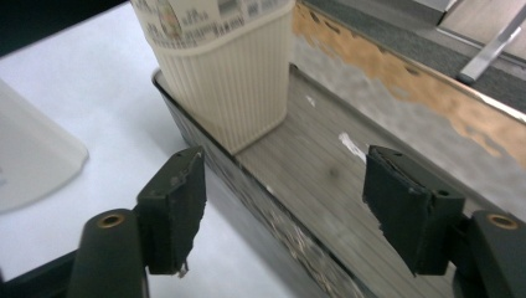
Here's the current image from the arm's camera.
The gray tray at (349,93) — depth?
27.0cm or so.
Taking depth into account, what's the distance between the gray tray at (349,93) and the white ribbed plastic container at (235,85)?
About 13.6cm apart.
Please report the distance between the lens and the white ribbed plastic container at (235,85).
Close to 18.5cm.
